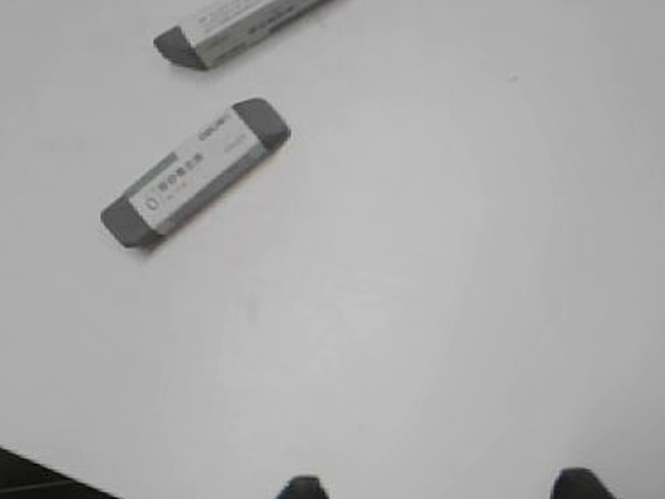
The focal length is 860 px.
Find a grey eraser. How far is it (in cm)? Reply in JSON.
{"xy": [193, 175], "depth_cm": 26.8}
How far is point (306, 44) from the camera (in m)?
0.283
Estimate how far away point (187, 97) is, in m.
0.282
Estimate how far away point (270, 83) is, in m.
0.281
